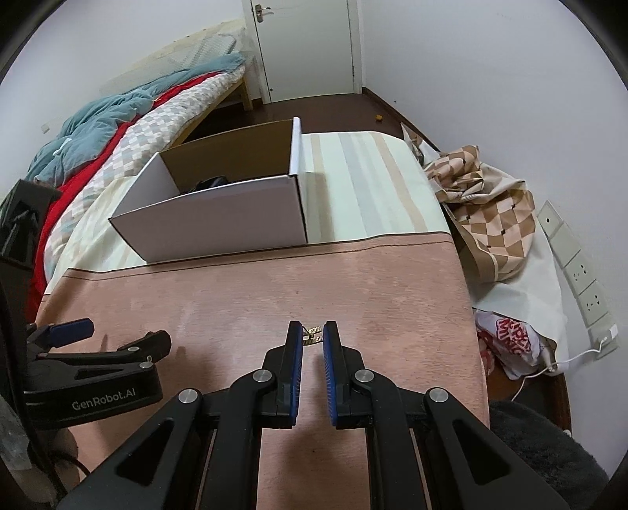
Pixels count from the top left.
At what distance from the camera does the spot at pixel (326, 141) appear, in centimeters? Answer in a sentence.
From where the picture was taken, the spot at pixel (326, 141) is about 30.4 cm away.
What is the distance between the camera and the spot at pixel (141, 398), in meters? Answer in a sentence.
The spot at pixel (141, 398) appears at a camera distance of 0.084 m.
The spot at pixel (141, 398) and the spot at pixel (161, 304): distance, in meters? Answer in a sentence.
Measured point to point, the spot at pixel (141, 398) and the spot at pixel (161, 304) are 0.117 m apart.
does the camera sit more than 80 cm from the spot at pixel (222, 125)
Yep
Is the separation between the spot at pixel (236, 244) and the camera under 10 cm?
Nope
